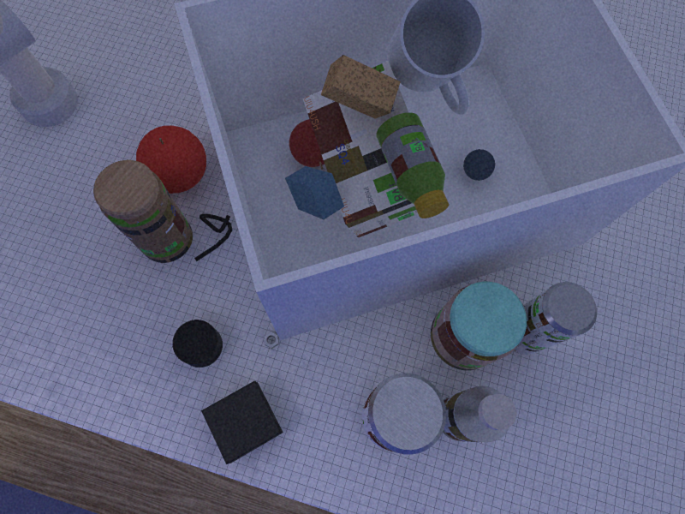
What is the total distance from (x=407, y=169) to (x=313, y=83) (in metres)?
0.248

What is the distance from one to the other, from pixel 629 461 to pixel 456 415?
9.45 inches

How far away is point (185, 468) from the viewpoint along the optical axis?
1.173 meters

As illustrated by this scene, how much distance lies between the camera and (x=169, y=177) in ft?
2.040

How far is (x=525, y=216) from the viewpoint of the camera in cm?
45.9

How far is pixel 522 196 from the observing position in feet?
2.255

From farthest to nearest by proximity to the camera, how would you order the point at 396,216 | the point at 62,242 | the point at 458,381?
the point at 62,242 → the point at 458,381 → the point at 396,216

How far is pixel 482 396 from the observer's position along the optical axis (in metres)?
0.484

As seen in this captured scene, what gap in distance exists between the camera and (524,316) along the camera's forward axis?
1.727ft

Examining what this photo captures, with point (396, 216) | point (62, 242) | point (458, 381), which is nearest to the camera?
point (396, 216)

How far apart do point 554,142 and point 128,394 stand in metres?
0.590

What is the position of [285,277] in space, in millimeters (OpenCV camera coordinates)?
(-45, 17, 418)

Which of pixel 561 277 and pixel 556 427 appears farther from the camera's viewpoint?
pixel 561 277

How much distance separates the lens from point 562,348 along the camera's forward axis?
62.7 cm

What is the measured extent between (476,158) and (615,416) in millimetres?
344

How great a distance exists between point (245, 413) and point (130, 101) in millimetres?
454

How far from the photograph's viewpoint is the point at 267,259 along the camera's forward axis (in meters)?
0.650

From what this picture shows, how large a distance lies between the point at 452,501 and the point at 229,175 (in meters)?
0.417

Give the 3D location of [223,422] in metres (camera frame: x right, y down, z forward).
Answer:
(-0.126, 0.177, 0.560)

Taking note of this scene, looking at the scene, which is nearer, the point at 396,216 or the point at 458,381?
the point at 396,216

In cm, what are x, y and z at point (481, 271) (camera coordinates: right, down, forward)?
(16.5, 1.7, 62.2)

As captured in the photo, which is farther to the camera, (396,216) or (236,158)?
(236,158)

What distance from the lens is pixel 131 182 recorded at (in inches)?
20.44
